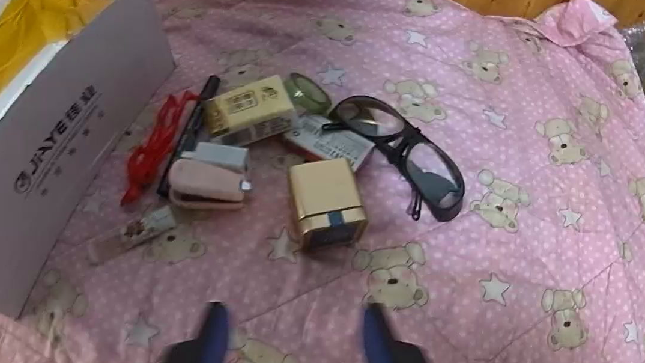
What does the pink stapler measure lengthwise? Measure in centimetres. A rough figure will do.
close to 6 cm
Distance of the pink stapler from the lens? Measure in centimetres. A rough figure will do.
It's 27 cm away.
need distance the gold box at pixel (328, 207) to the pink quilt at pixel (558, 283)
Measure in centimetres. A rough figure will do.
My estimate is 22 cm.
Set the gripper width for the pink stapler: how wide is it? Measure in centimetres. A rough figure will do.
4 cm wide.
how far away is the pink quilt from the camera in this shot
Measure in centimetres. A rough figure will do.
26 cm from the camera.
